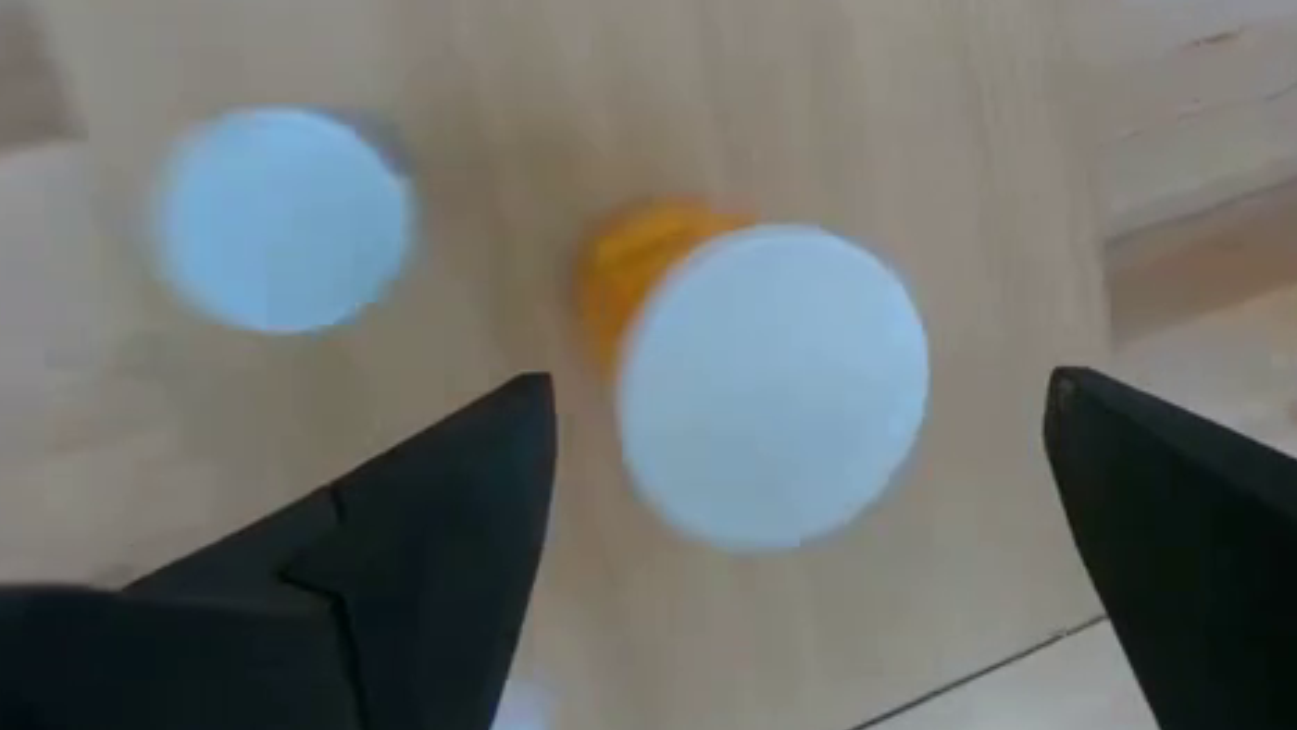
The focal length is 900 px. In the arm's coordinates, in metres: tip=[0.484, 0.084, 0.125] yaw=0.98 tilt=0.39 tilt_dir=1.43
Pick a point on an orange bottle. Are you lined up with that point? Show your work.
Orange bottle: at (754, 373)
Where the gripper would land: (768, 386)
Offset right in the picture: about -0.002 m
Offset up in the picture: about 0.002 m
Picture right, in the arm's axes = (cos(yaw), sin(yaw)) = (cos(0.98), sin(0.98)) = (0.557, 0.830)
Picture up, in the arm's axes = (-sin(yaw), cos(yaw)) = (-0.830, 0.557)
Move = offset right * picture right + offset up * picture up = -0.002 * (0.557, 0.830) + 0.002 * (-0.830, 0.557) = (-0.003, -0.001) m
Target = tip + move = (0.484, 0.084) + (-0.003, -0.001) = (0.481, 0.083) m
Length of the move = sqrt((-0.003)^2 + (-0.001)^2) = 0.003 m
Lined up (within 0.02 m)? 0.003 < 0.02, so yes
